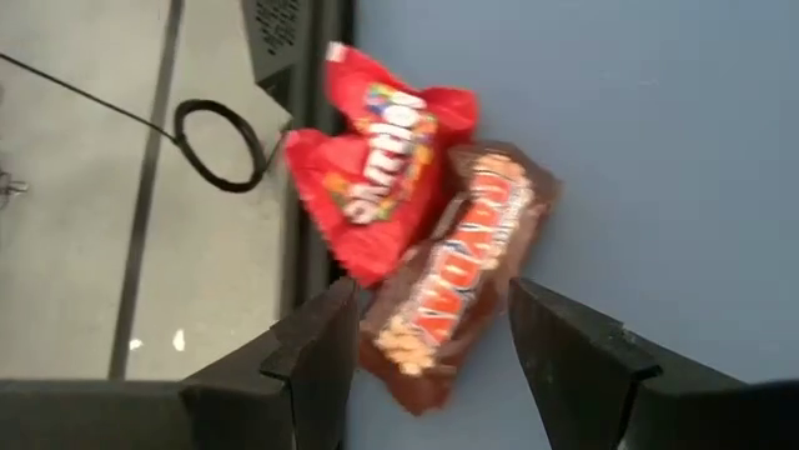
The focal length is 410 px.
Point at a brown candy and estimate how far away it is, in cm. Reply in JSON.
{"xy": [431, 313], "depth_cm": 11.6}
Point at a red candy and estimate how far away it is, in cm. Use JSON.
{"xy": [367, 173], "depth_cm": 12.9}
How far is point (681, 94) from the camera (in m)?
0.13
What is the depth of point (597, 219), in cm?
13.3
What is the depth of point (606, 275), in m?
0.13
